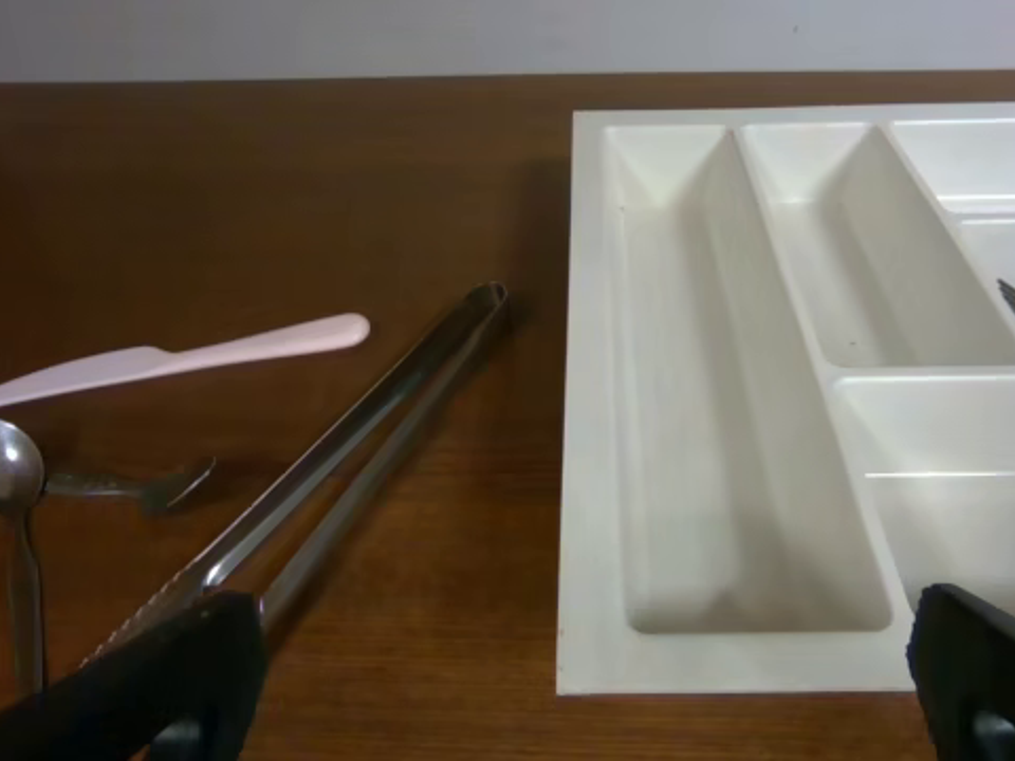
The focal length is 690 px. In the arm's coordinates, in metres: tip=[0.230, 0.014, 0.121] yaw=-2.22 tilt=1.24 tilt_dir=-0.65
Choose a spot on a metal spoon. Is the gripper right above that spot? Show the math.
Metal spoon: pixel (1, 455)
Going straight down, the gripper lands: below the picture
Gap right in the picture: about -0.234 m
Gap up in the picture: about 0.124 m
Picture right, in the arm's axes = (cos(yaw), sin(yaw)) = (cos(-2.22), sin(-2.22)) = (-0.605, -0.797)
Picture up, in the arm's axes = (-sin(yaw), cos(yaw)) = (0.797, -0.605)
Move = gap right * picture right + gap up * picture up = -0.234 * (-0.605, -0.797) + 0.124 * (0.797, -0.605) = (0.240, 0.111) m
Target = tip + move = (0.230, 0.014) + (0.240, 0.111) = (0.470, 0.125) m
Distance to move = sqrt(0.240^2 + 0.111^2) = 0.264 m
Lined up (within 0.02 m)? 0.264 >= 0.02, so no
